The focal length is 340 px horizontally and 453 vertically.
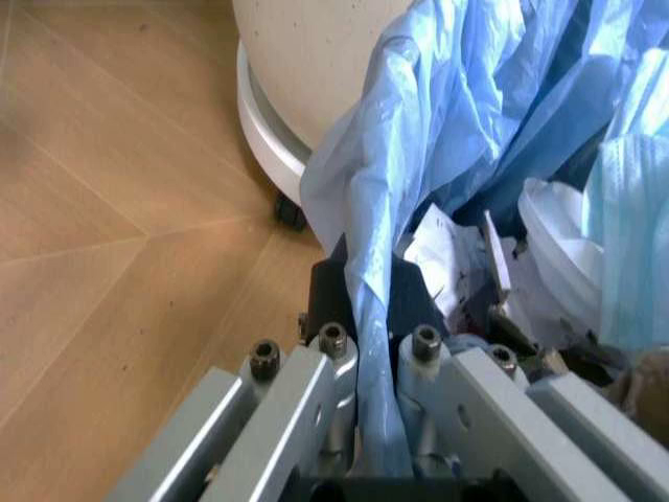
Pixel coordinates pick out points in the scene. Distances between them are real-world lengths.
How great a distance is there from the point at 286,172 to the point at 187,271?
0.169 metres

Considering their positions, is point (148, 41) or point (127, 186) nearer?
point (127, 186)

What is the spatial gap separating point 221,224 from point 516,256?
16.11 inches

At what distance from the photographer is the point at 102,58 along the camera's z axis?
0.559 meters

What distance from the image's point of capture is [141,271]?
44.2 centimetres

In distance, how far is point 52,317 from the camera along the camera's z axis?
15.76 inches

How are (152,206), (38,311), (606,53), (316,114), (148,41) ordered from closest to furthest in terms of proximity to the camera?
(606,53) → (316,114) → (38,311) → (152,206) → (148,41)

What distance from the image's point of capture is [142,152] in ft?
1.666

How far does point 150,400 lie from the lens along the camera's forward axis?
39.3cm

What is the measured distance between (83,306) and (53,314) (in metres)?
0.030

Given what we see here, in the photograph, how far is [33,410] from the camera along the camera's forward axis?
0.365 metres

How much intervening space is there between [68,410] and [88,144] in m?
0.285

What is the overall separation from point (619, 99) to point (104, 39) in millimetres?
702

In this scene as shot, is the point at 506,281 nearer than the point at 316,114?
Yes

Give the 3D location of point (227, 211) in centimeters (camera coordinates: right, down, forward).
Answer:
(-15.3, -4.5, 50.1)

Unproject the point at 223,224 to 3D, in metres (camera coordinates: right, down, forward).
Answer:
(-0.156, -0.031, 0.493)

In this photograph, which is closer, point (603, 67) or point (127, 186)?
point (603, 67)

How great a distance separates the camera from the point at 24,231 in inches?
16.92

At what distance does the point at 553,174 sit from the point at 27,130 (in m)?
0.642

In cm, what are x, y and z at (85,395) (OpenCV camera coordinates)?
(-27.7, 12.1, 38.0)

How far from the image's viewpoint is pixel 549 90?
16.9 centimetres

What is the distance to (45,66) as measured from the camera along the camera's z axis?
0.531 metres

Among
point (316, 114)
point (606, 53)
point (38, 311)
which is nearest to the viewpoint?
point (606, 53)
